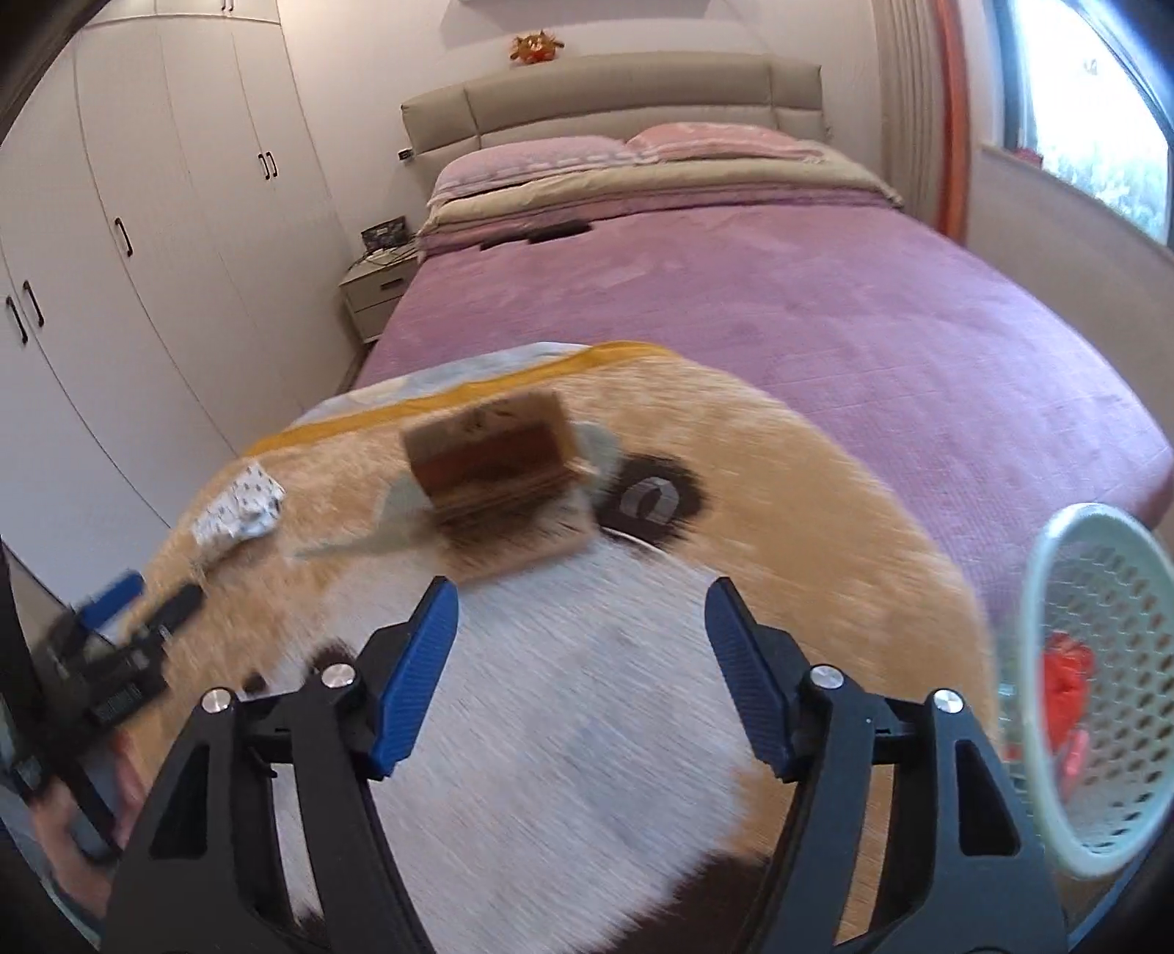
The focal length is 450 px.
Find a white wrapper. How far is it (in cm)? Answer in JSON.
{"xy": [237, 515], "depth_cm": 23.5}
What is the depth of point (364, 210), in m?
1.746
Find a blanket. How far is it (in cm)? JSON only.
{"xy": [588, 735], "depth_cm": 15.0}
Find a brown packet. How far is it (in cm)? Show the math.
Location: (502, 476)
Endpoints: (477, 405), (529, 563)
Size in pixels = √((529 - 477)² + (563 - 405)²) = 166 px
Actual size ≈ 7.6 cm
Depth = focal length · actual size / size in pixels = 450 · 7.6 / 166 = 20.6 cm
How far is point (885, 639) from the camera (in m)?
0.145
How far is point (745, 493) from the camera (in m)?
0.205
